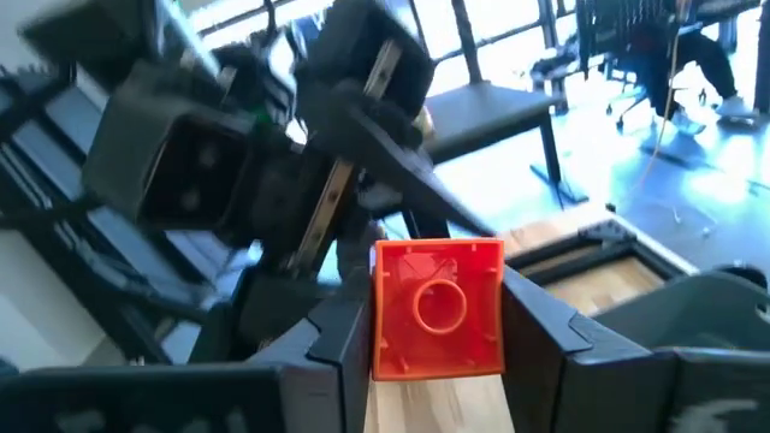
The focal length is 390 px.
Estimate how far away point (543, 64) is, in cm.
228.4
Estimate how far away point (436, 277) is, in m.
0.09
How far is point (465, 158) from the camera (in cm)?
93.0
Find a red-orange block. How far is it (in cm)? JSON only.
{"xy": [437, 274], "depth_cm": 9.3}
